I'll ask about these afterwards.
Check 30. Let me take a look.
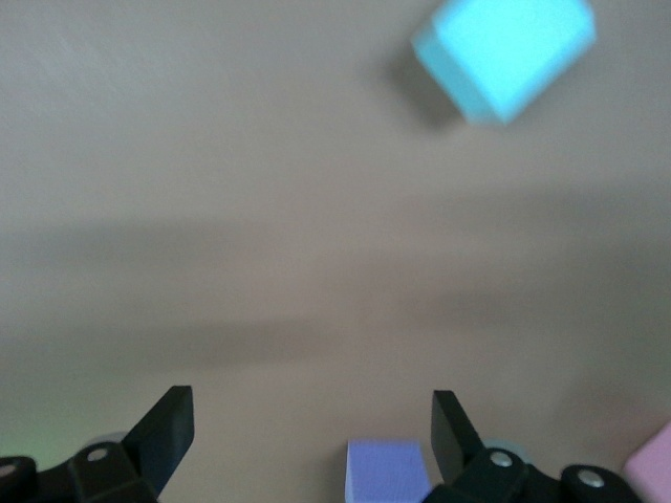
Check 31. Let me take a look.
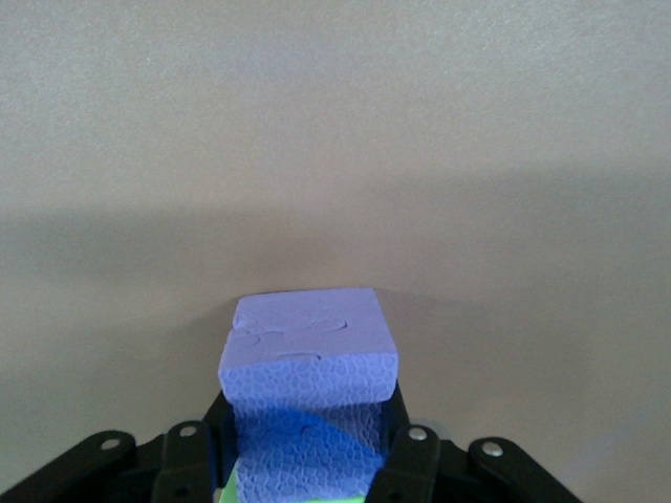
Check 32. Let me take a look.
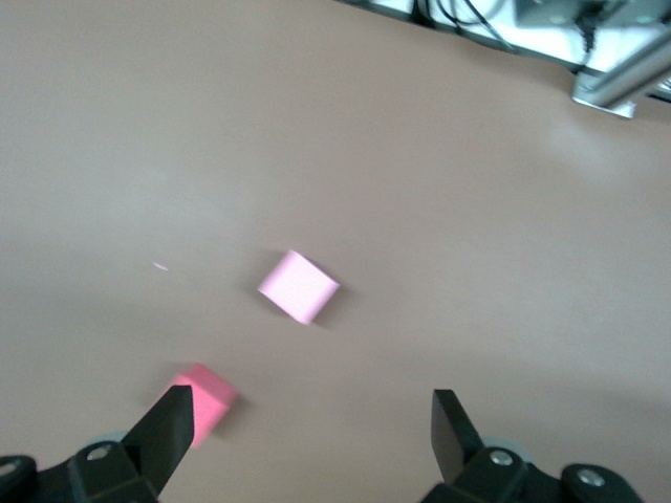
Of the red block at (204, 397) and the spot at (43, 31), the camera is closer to the red block at (204, 397).
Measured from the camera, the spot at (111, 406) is 19.9 inches away.
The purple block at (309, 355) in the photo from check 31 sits 5.1 inches from the camera.
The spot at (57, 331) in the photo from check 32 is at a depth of 20.0 inches.
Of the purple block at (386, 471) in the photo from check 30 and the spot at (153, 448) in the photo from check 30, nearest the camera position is the spot at (153, 448) in the photo from check 30.
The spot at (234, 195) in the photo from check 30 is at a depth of 11.0 inches.
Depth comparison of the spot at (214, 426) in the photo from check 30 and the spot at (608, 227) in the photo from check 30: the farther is the spot at (214, 426) in the photo from check 30.
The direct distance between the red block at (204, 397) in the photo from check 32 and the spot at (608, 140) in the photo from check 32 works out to 24.1 inches.
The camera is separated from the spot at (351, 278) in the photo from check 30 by 11.9 inches.
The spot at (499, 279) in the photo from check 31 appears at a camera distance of 7.2 inches.
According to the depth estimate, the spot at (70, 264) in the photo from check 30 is 11.5 inches from the camera.
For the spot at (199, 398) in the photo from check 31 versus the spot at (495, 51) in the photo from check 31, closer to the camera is the spot at (495, 51) in the photo from check 31.
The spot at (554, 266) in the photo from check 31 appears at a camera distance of 7.2 inches.
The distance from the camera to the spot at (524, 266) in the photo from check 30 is 11.9 inches.
